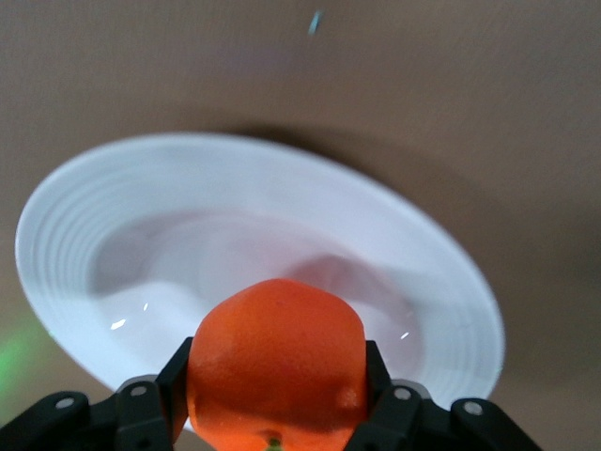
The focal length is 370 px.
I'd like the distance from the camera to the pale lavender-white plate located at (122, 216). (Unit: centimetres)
14.1
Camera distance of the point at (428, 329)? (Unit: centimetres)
15.5
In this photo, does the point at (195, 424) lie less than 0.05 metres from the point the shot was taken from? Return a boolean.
False
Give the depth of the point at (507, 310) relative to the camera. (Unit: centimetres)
16.6
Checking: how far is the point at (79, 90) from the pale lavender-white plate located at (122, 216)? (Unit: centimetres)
5.1
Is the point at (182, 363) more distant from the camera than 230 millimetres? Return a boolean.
False
